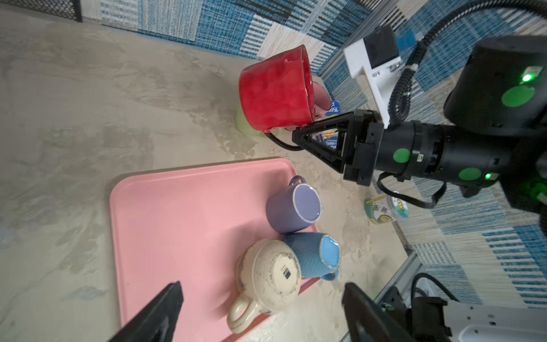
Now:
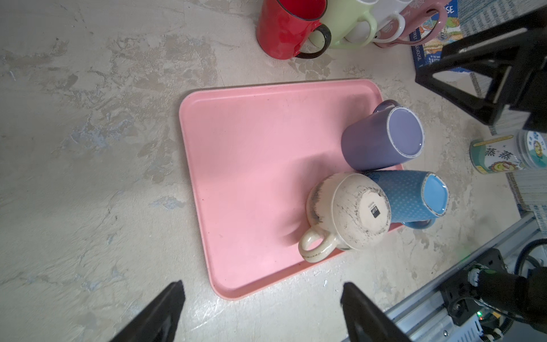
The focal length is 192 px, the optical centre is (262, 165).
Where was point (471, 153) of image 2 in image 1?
[365, 209]
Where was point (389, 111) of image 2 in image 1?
[294, 187]
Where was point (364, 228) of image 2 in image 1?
[278, 290]
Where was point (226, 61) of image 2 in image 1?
[162, 148]
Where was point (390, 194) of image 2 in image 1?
[301, 254]
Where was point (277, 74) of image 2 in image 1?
[209, 156]
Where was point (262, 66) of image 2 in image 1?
[196, 151]
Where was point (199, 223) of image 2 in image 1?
[120, 312]
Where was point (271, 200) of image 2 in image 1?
[201, 273]
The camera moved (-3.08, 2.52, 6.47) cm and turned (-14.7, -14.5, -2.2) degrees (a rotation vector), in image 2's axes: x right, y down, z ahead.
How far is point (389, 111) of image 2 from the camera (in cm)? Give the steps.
In image 1: (294, 187)
Lens distortion: small
With the camera's turn undone = (294, 187) rotated by (14.7, 14.5, 2.2) degrees = (348, 139)
Parallax in x = 348 − 389 = -41 px
Pixels from centre = 348 − 262 = 86 px
Depth = (focal length × move right − pixels from centre × move ahead) ÷ parallax = (192 × (-3.08) − 86 × 6.47) ÷ (-41) = (-591.36 − 556.42) ÷ (-41) = -1147.78 ÷ (-41) = 28.0 cm
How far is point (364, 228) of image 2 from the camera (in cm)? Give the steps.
In image 1: (278, 290)
Lens distortion: small, but non-square pixels can throw off triangulation
Depth by eye ≈ 22.6 cm
